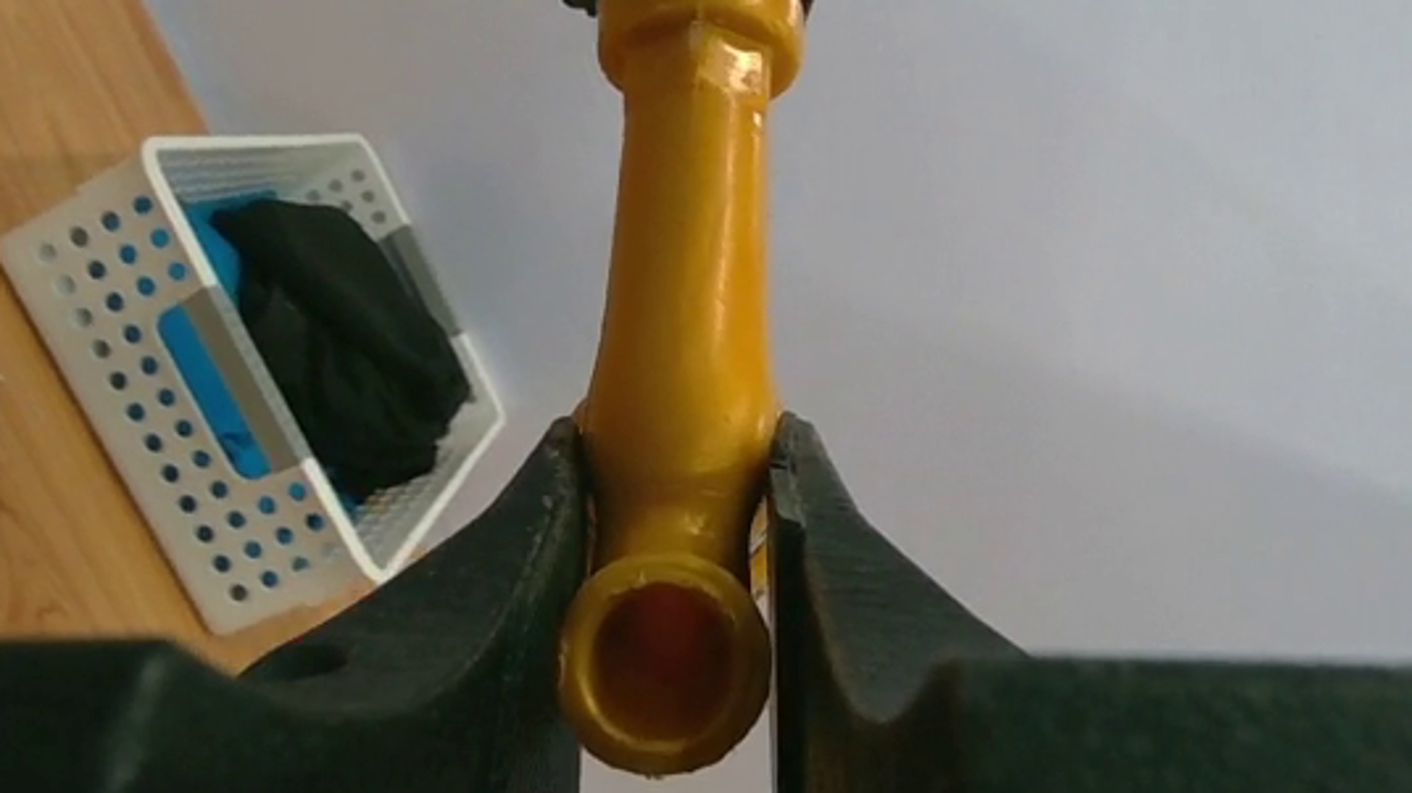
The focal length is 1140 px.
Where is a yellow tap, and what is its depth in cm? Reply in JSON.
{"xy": [665, 636], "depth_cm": 11.5}
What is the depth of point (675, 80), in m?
0.14
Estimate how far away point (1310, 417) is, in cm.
76.3
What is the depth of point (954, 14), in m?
0.73
